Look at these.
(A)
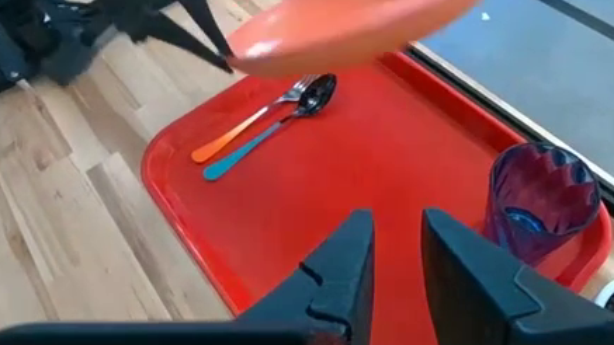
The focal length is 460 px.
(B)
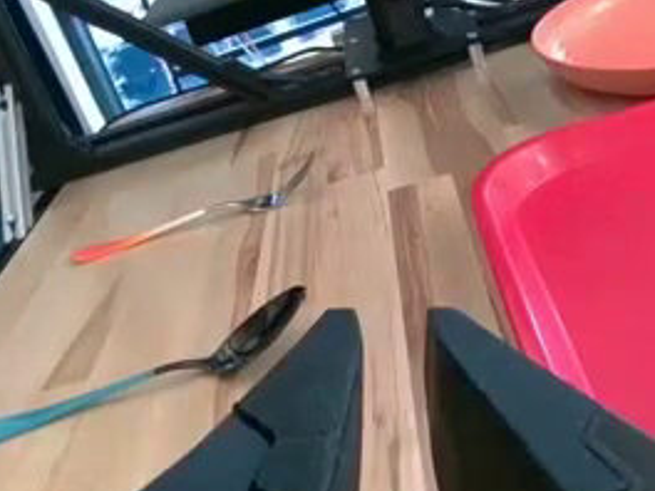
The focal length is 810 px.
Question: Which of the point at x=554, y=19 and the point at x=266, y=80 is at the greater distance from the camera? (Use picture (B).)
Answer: point at x=266, y=80

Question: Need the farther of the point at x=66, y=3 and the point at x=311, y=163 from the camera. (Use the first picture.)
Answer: point at x=66, y=3

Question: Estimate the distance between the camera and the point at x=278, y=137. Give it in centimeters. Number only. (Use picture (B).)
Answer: 71.3

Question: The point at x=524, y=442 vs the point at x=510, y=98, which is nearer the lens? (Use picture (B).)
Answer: point at x=524, y=442

